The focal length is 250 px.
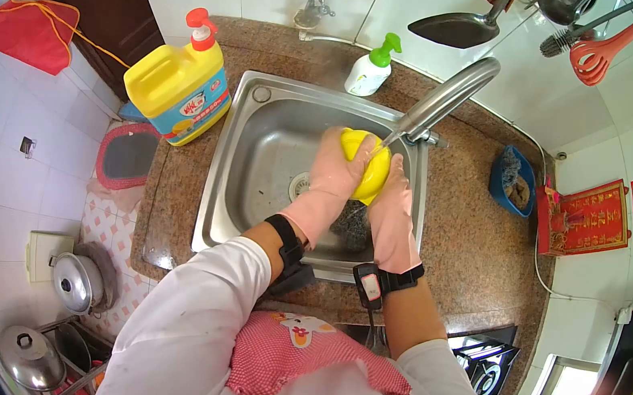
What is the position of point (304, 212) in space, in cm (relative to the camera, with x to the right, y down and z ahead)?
(-1.6, 2.0, 32.7)

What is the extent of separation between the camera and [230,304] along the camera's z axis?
0.711ft

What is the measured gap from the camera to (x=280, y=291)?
32.9cm

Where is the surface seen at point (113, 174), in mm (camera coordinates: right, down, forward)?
(-1187, -126, 1074)

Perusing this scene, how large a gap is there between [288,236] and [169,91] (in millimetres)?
257

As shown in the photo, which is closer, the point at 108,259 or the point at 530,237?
the point at 530,237

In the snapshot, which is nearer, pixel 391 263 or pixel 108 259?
pixel 391 263

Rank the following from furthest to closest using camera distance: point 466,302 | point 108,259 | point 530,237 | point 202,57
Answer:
point 108,259
point 530,237
point 466,302
point 202,57

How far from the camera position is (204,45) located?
0.258m

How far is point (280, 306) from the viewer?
1.382 feet

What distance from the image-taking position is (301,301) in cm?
43.0

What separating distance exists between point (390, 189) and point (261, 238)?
203mm

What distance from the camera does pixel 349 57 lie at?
472mm

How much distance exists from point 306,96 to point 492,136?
0.558 m

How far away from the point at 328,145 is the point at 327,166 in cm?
4.1

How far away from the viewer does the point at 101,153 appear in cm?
106.3

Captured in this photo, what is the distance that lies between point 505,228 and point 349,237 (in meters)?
0.472

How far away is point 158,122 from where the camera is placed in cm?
30.5

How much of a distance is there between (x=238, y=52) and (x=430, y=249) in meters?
0.625

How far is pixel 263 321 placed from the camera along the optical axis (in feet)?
0.881

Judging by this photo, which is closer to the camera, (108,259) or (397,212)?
(397,212)

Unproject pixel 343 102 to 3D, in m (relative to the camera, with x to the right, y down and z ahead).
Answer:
(0.061, -0.211, 0.516)

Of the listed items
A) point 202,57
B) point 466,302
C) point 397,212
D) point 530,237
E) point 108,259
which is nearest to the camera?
point 202,57
